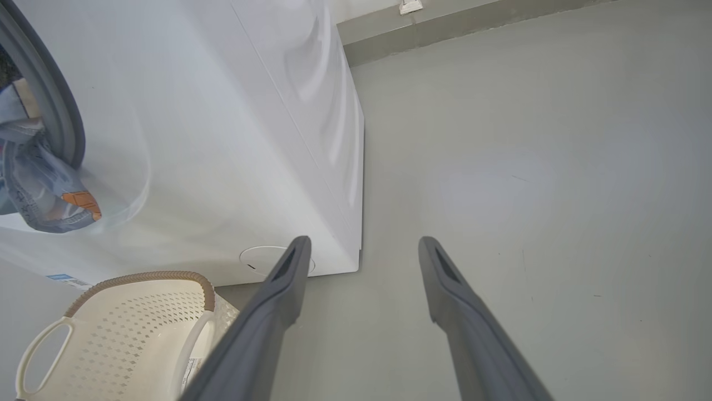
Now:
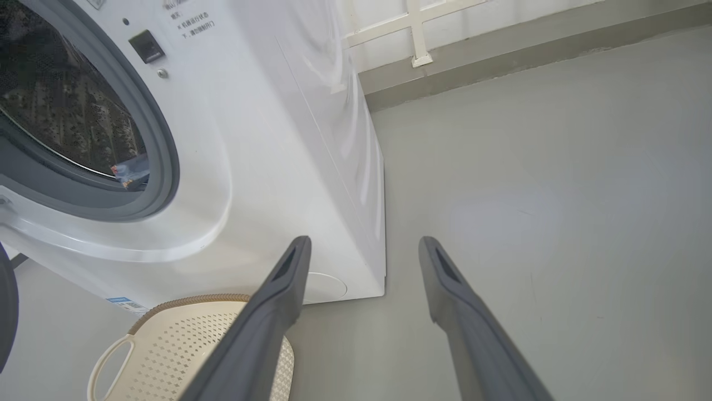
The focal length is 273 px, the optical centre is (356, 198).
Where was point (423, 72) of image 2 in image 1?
[411, 19]
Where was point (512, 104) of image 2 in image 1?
[508, 57]
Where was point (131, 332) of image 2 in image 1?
[68, 314]
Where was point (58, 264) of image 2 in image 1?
out of view
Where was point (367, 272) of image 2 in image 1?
[336, 246]
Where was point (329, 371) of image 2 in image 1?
[295, 354]
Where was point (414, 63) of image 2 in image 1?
[401, 10]
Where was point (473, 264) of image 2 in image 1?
[458, 236]
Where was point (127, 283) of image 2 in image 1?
[62, 259]
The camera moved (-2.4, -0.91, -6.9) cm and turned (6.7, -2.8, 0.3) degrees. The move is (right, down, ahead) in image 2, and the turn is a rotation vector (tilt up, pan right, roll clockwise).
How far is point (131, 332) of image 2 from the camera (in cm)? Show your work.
Match in image 1: (68, 314)
Lens distortion: too large to triangulate
Depth ~ 42.8 cm
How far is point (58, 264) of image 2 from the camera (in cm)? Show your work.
Match in image 1: out of view, so can't triangulate
Depth ~ 45.5 cm
